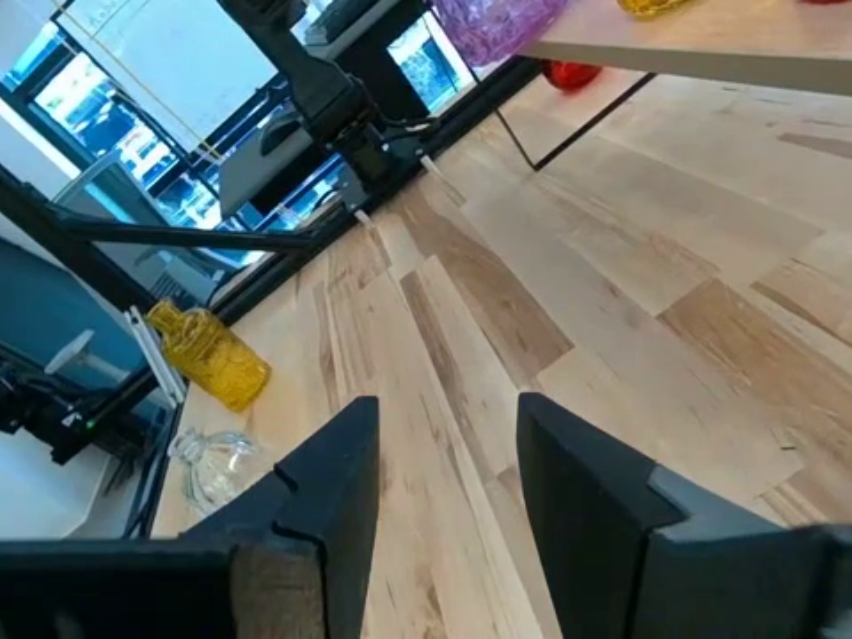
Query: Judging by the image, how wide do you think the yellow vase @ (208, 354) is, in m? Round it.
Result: ~0.06 metres
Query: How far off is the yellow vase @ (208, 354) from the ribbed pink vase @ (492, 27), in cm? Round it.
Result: ~39 centimetres
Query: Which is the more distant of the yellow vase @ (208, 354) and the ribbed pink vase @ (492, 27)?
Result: the yellow vase
